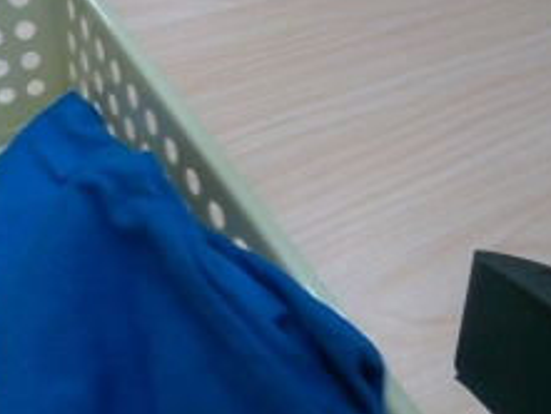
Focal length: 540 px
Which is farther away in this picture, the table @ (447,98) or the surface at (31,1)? table @ (447,98)
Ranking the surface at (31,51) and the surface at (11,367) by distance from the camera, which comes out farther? surface at (31,51)
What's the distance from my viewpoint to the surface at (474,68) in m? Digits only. 0.371
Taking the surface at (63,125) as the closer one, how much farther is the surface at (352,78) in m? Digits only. 0.127
